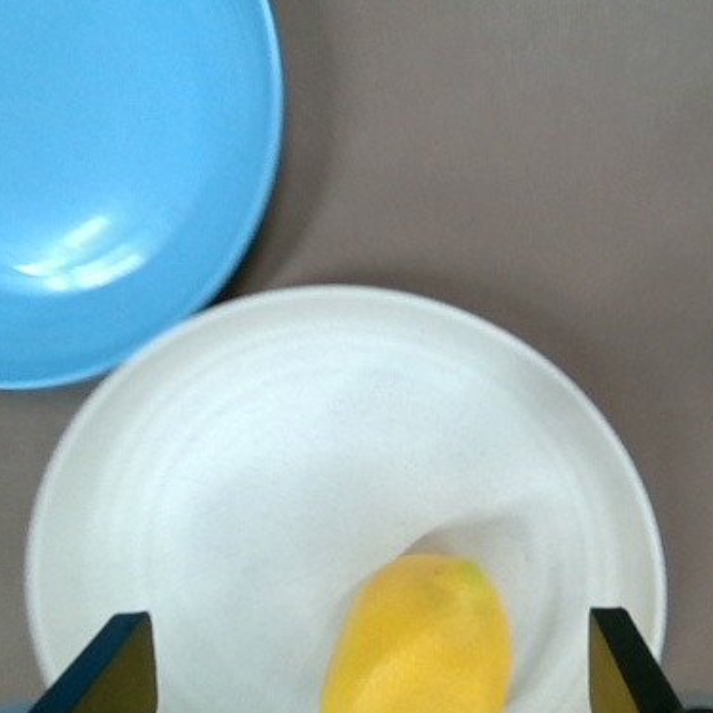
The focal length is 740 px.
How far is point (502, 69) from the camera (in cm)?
25.1
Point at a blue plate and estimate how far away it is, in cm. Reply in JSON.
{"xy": [46, 71], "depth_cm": 24.7}
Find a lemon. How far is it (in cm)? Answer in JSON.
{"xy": [419, 670], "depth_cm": 21.2}
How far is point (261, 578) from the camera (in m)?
0.260
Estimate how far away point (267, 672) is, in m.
0.264
